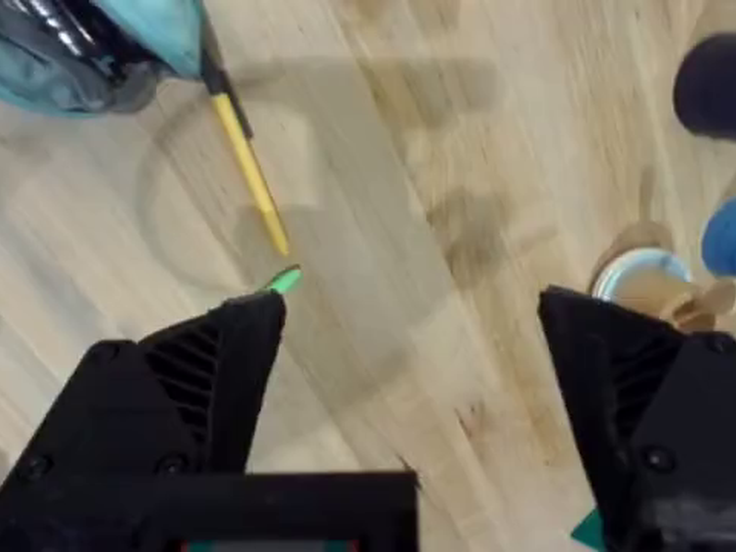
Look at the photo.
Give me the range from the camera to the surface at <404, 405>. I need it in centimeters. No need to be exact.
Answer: Approximately 46 cm.
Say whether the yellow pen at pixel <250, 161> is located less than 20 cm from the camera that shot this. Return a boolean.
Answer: False
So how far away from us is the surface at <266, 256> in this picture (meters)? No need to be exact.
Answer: Approximately 0.40 m.
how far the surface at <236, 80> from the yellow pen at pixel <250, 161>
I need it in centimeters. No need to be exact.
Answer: Approximately 5 cm.
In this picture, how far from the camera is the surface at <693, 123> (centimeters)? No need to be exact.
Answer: Approximately 40 cm.
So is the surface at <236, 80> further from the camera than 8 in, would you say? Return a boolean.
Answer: True
